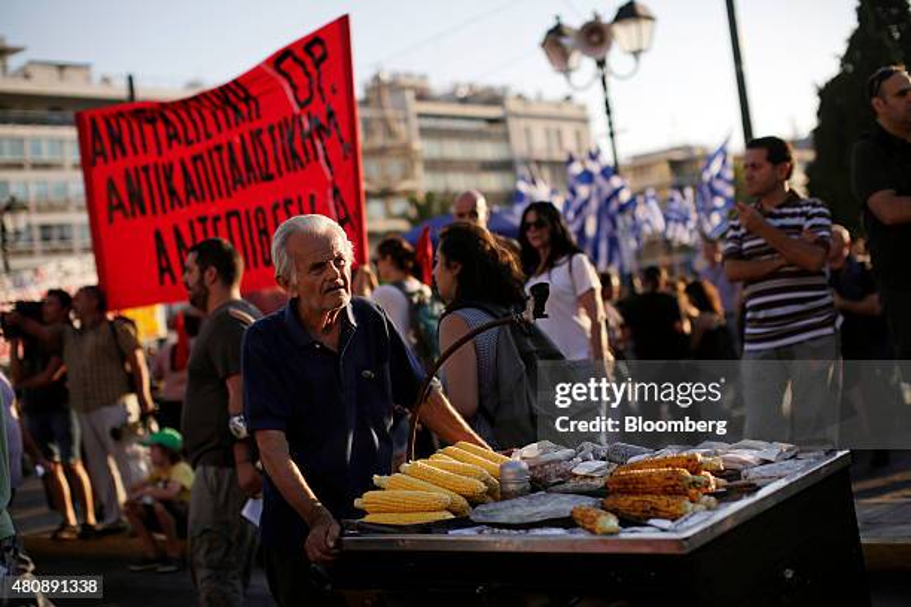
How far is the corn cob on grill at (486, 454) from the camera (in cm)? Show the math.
Opposite edges: (457, 442), (507, 461)
Physical span ≈ 16.9 cm
Apparent span = √((507 − 457)² + (461 − 442)²) = 53 px
Focal length ≈ 1370 px
Distance = focal length × physical span ÷ apparent span = 1370 × 16.9 ÷ 53 = 436.8 cm
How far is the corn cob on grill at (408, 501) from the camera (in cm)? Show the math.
Opposite edges: (355, 501), (450, 501)
Physical span ≈ 26.5 cm
Apparent span = 450 − 355 = 95 px
Distance = focal length × physical span ÷ apparent span = 1370 × 26.5 ÷ 95 = 382.2 cm
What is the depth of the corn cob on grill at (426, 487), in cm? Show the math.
Opposite edges: (375, 476), (470, 510)
Physical span ≈ 28.8 cm
Apparent span = √((470 − 375)² + (510 − 476)²) = 101 px
Distance = focal length × physical span ÷ apparent span = 1370 × 28.8 ÷ 101 = 390.7 cm
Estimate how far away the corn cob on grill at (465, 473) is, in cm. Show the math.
Opposite edges: (428, 458), (499, 491)
Physical span ≈ 23.3 cm
Apparent span = √((499 − 428)² + (491 − 458)²) = 78 px
Distance = focal length × physical span ÷ apparent span = 1370 × 23.3 ÷ 78 = 409.2 cm
